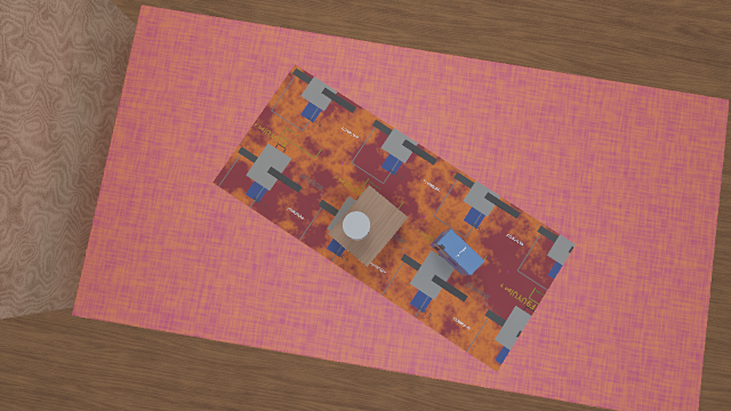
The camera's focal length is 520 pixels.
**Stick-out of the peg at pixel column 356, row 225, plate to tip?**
2 inches

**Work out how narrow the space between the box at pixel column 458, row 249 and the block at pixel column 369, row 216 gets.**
2 inches

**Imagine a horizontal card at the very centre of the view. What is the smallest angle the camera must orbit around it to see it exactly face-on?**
6 deg

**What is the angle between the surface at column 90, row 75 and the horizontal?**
90 deg

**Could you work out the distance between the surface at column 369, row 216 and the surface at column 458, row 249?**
5 inches

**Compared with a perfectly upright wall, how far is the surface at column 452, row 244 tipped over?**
90 deg

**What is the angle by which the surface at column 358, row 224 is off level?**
0 deg

